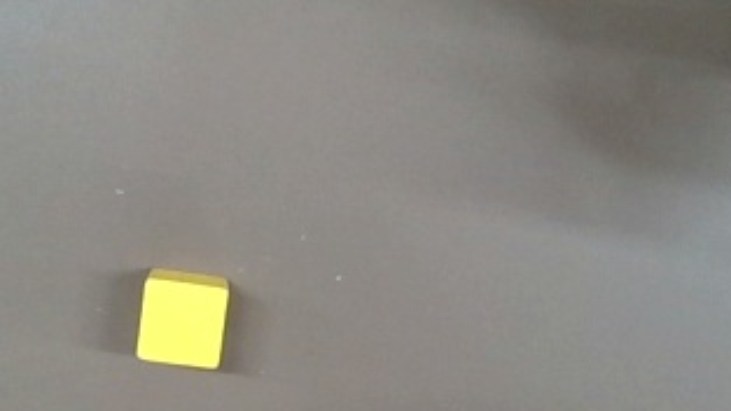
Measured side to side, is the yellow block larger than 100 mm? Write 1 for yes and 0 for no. 0
